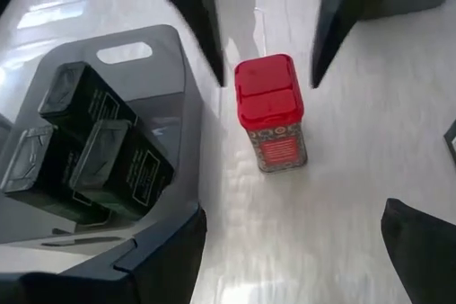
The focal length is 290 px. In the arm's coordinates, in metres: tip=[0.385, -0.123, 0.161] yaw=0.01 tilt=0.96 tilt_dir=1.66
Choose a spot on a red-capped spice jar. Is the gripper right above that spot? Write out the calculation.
Red-capped spice jar: pixel (268, 95)
Going straight down, the gripper lands at: (303, 294)
Gap right in the image ≈ -0.013 m
Gap up in the image ≈ 0.110 m
Image right, in the arm's axes = (cos(yaw), sin(yaw)) = (cos(0.01), sin(0.01)) = (1.000, 0.010)
Image up, in the arm's axes = (-sin(yaw), cos(yaw)) = (-0.010, 1.000)
Move = gap right × image right + gap up × image up = -0.013 × (1.000, 0.010) + 0.110 × (-0.010, 1.000) = (-0.014, 0.110) m
Goal = tip + move = (0.385, -0.123) + (-0.014, 0.110) = (0.371, -0.013) m
Distance to move = √((-0.014)² + 0.110²) = 0.111 m
Lined up (within 0.02 m)? 0.111 ≥ 0.02, so no
